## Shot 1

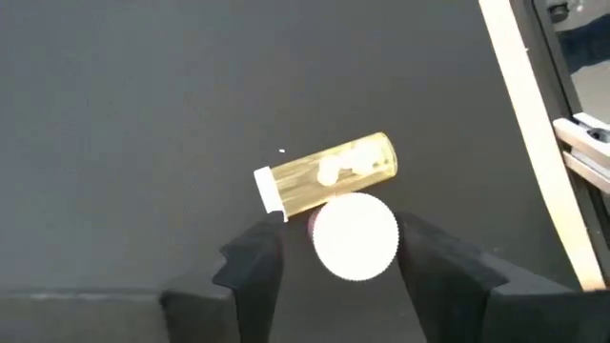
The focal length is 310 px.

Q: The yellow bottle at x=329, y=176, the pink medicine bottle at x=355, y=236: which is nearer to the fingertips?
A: pink medicine bottle
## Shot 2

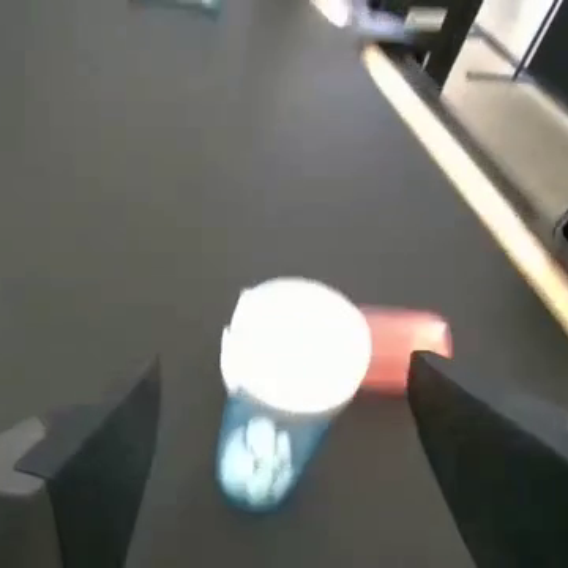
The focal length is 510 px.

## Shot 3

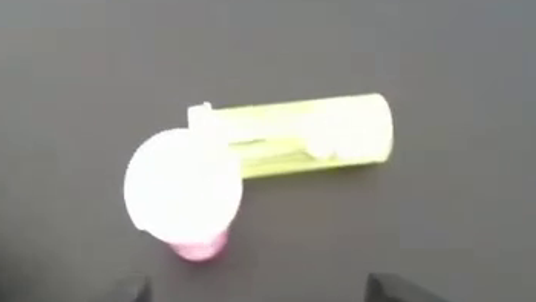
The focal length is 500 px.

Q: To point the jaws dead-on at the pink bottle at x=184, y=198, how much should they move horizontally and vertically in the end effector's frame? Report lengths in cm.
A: 1.5 to the left, 2.1 up
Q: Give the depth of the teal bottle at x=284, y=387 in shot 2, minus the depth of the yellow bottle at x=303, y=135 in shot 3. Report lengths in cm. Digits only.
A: -6.0
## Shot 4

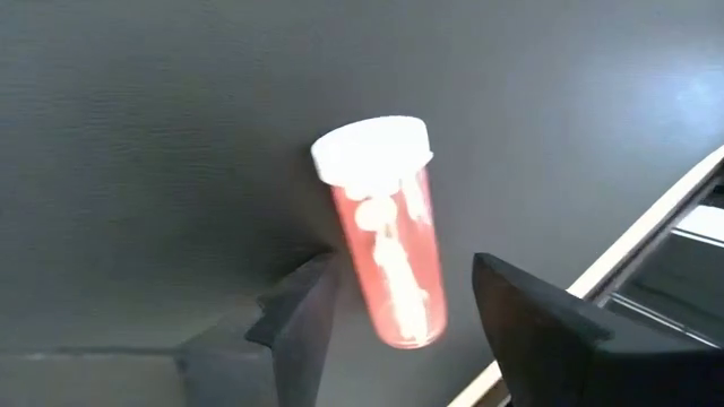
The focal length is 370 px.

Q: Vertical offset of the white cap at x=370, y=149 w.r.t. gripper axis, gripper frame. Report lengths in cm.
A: 3.8 up
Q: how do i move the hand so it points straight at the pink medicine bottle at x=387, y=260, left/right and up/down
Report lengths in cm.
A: 0.4 to the left, 0.9 up
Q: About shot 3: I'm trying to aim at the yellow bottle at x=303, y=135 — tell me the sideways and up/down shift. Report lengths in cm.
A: 2.1 to the right, 2.3 up
